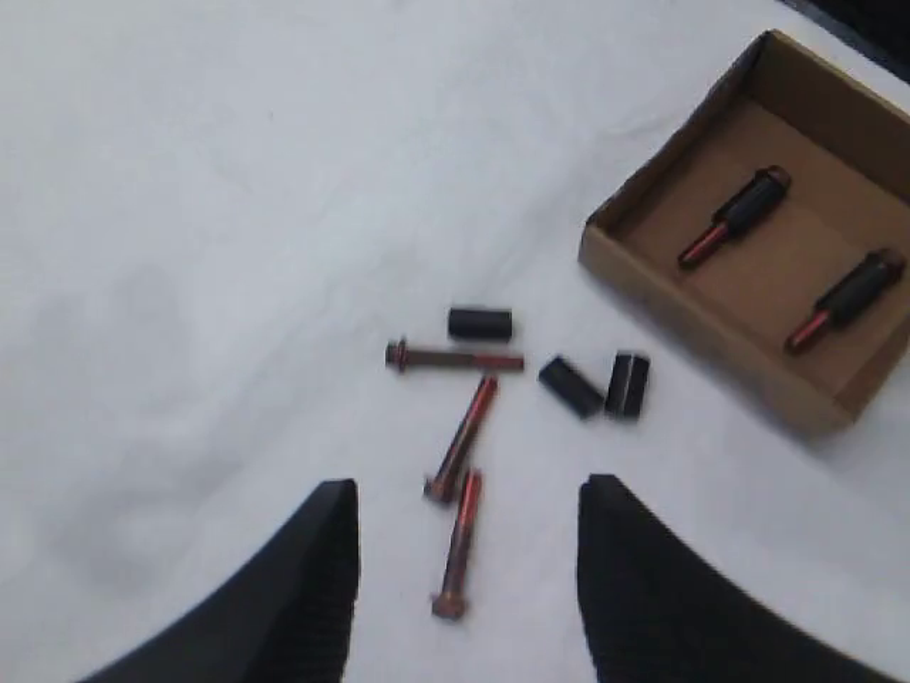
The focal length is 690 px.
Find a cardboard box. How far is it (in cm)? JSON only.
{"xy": [782, 107], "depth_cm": 37.3}
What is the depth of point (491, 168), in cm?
39.3
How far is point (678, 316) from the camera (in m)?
0.334
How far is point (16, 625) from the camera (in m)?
0.345
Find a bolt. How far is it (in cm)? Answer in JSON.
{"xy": [441, 490], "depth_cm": 33.9}
